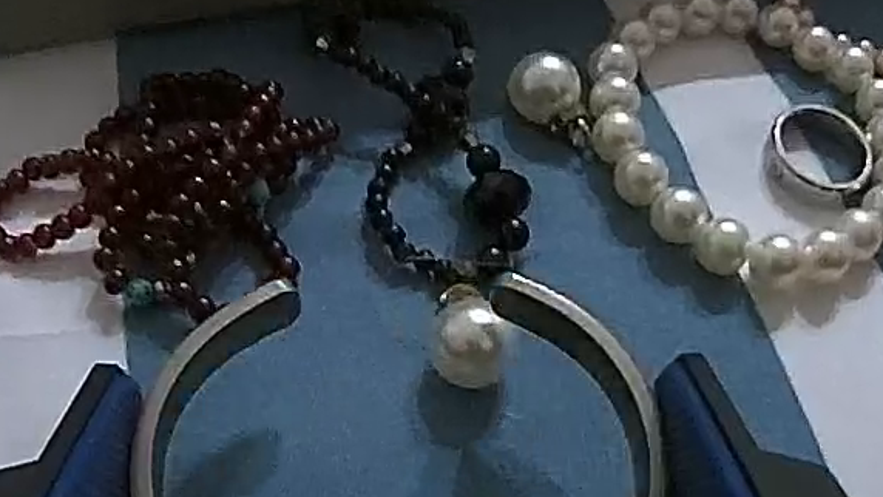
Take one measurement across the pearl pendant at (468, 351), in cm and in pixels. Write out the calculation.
Real size ≈ 1.5 cm
Opposite edges: (464, 387), (476, 291)
Apparent size = √((476 - 464)² + (387 - 291)²) = 97 px
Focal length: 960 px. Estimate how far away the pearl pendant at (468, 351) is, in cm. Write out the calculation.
Depth = focal length · real size / apparent size = 960 · 1.5 / 97 = 14.8 cm
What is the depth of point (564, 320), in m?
0.129
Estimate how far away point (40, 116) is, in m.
0.176
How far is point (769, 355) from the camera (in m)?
0.147
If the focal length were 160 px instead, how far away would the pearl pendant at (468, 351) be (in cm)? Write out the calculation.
Depth = focal length · real size / apparent size = 160 · 1.5 / 97 = 2.5 cm
